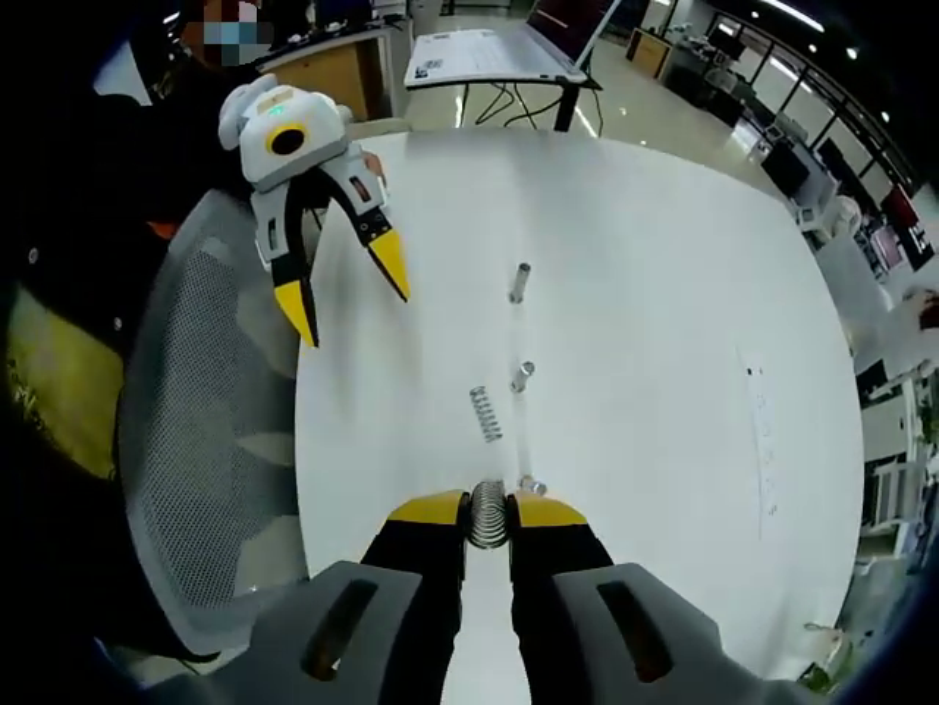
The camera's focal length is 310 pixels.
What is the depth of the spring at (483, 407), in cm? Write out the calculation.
Actual span ≈ 5.2 cm
Edges: (476, 388), (495, 439)
Span in the image = √((495 - 476)² + (439 - 388)²) = 54 px
Distance from the camera = focal length × actual span / span in the image = 310 × 5.2 / 54 = 29.9 cm
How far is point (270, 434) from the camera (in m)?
0.282
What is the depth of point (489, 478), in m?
0.276
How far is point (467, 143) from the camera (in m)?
0.433
